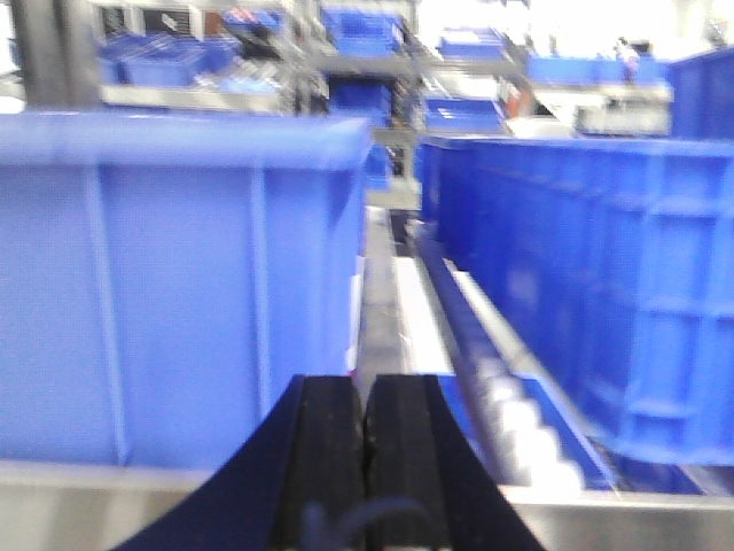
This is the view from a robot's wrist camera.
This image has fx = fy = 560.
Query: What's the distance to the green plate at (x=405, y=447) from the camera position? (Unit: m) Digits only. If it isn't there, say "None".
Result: None
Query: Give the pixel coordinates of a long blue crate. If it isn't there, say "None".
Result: (x=574, y=264)
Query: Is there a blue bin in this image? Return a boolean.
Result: true
